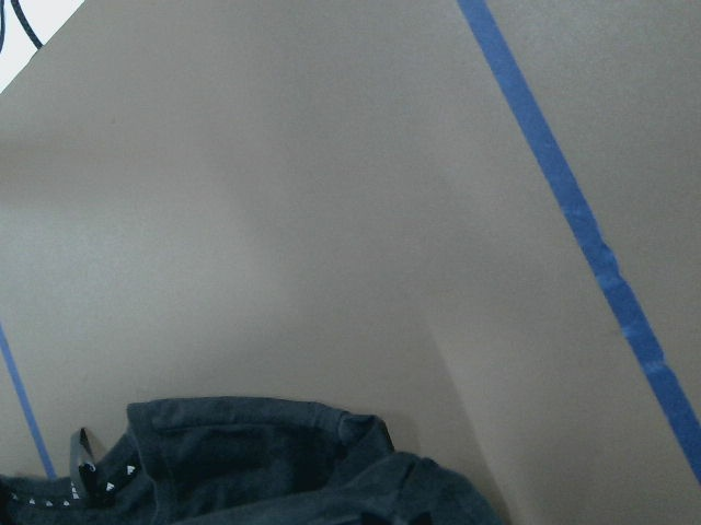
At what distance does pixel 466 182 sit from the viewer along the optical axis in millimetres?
228

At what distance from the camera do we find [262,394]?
28.3cm

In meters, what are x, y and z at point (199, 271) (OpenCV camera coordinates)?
(-0.089, 0.006, 0.297)

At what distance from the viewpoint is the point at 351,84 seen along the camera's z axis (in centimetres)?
24.9

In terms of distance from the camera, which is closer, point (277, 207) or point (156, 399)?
point (277, 207)

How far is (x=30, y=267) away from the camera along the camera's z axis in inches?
14.38

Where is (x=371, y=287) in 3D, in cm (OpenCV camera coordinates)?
(1.0, 1.3, 25.2)

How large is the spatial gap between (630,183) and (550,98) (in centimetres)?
4.7

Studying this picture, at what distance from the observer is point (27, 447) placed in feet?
1.251

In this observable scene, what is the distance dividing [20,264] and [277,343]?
0.227 metres

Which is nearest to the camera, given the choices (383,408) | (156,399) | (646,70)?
(646,70)

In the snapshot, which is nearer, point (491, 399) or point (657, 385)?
point (657, 385)

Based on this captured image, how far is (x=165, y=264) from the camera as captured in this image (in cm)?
30.9

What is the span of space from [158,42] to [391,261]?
0.195 m

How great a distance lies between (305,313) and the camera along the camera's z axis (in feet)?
0.881

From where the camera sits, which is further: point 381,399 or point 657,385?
point 381,399

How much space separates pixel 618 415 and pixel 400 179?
138 millimetres

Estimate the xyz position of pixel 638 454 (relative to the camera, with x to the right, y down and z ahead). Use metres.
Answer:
(0.117, 0.079, 0.206)

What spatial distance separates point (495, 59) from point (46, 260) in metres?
0.322

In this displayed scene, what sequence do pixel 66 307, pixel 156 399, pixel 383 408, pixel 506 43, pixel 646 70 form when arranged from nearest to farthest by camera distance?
1. pixel 646 70
2. pixel 506 43
3. pixel 383 408
4. pixel 156 399
5. pixel 66 307

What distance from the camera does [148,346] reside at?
0.319 m

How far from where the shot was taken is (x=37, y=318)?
0.365 metres

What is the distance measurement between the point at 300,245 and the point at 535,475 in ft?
0.510
